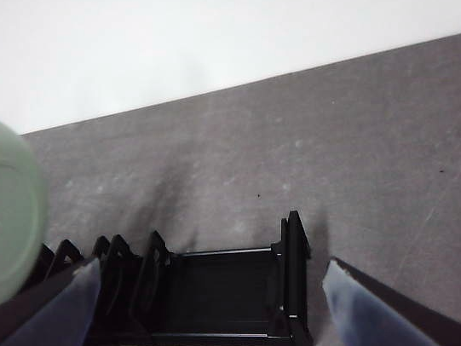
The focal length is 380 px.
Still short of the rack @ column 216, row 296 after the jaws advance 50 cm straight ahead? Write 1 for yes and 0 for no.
0
